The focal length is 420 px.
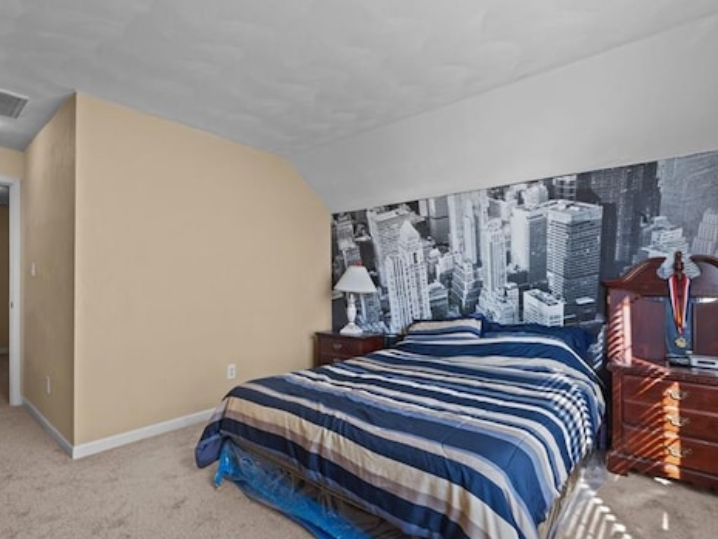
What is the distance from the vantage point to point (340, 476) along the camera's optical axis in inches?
70.3

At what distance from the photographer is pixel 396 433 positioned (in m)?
1.75

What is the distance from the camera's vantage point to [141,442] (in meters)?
2.87

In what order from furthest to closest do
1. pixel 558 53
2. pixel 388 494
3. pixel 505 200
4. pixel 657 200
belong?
pixel 505 200
pixel 657 200
pixel 558 53
pixel 388 494

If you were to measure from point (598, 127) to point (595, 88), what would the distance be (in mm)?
307

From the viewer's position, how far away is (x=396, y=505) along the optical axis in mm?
1619

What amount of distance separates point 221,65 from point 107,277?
1.63 metres

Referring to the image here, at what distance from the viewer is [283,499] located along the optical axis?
206 centimetres

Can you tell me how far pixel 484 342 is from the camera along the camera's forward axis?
3.20m

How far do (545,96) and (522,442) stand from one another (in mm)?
2195

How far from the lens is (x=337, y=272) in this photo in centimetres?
473

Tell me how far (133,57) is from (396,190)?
2471mm

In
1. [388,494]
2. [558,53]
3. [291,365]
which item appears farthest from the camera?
[291,365]

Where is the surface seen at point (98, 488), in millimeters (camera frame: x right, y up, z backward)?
(-1471, -1234, -2203)

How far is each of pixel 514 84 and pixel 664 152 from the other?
109 centimetres

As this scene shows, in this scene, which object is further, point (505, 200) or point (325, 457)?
point (505, 200)

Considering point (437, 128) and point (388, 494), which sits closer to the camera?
point (388, 494)

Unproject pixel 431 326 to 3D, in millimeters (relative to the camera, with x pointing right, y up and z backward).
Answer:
(602, -495, -3705)

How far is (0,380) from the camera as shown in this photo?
14.5ft

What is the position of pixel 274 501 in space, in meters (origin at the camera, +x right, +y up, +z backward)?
(-0.44, -1.17, -2.08)

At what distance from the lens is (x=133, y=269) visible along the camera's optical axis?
2.95 m

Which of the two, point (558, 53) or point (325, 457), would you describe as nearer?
point (325, 457)

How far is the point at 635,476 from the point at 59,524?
3.16m
